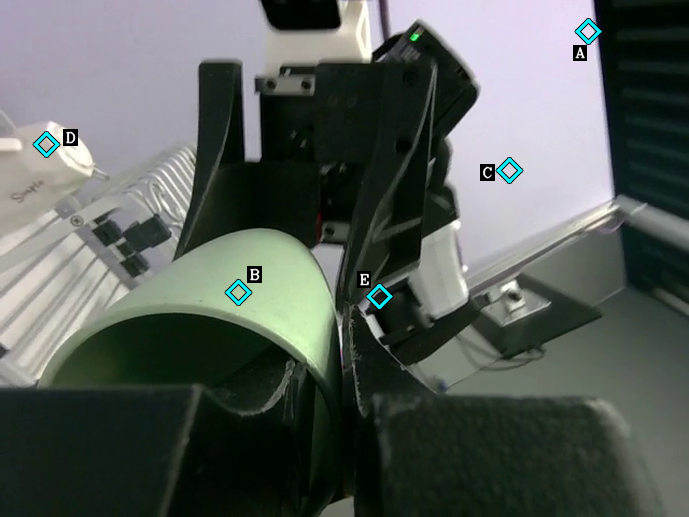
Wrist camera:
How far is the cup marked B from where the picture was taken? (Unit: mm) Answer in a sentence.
Along the camera's viewing axis, the cup marked B is 106 mm out.
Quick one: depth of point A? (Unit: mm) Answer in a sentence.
The depth of point A is 725 mm.
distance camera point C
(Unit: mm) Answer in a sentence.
Point C has a depth from the camera of 820 mm.
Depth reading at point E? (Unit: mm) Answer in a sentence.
The depth of point E is 547 mm.
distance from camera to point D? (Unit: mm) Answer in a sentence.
The range from the camera to point D is 399 mm.
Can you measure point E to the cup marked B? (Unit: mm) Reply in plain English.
Straight-line distance, point E to the cup marked B: 447 mm.
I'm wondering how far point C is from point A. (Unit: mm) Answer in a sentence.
A straight line from point A to point C would be 264 mm long.
